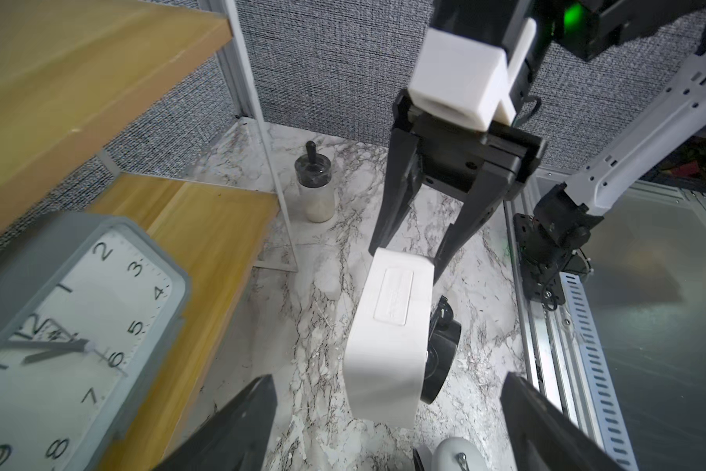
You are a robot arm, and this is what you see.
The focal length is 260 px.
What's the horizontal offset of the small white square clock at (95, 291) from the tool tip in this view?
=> 18.6 cm to the left
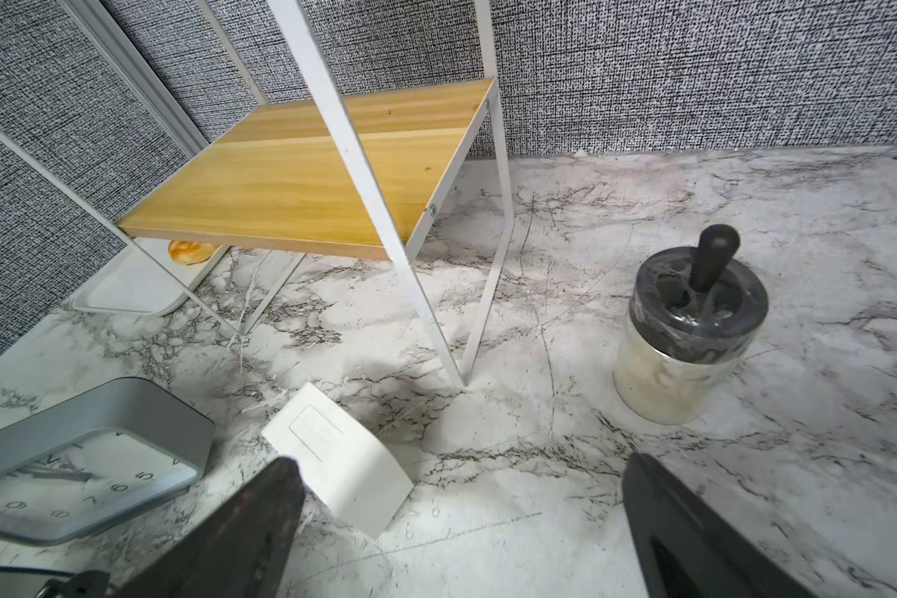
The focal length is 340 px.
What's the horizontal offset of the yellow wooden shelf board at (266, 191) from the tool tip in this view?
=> 15.5 cm to the left
